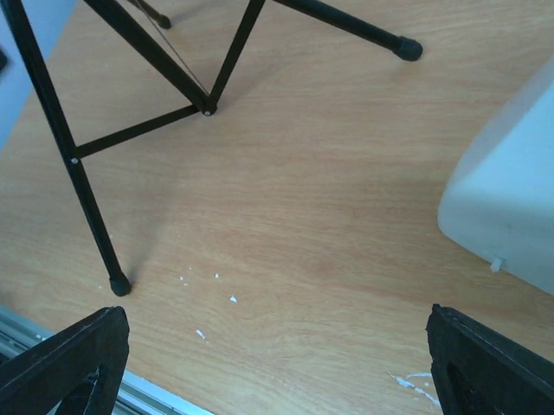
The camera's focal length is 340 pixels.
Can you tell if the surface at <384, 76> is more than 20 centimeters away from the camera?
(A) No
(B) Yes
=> (B) Yes
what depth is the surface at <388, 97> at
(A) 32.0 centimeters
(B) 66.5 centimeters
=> (A) 32.0 centimeters
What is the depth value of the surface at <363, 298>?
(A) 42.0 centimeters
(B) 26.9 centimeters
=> (B) 26.9 centimeters
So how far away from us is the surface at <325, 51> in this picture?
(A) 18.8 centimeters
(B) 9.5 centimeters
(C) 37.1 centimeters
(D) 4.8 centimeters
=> (C) 37.1 centimeters
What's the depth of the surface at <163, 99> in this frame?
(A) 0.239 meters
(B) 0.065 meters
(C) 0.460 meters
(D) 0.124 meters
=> (C) 0.460 meters
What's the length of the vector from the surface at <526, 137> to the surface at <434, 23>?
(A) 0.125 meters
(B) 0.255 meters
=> (B) 0.255 meters
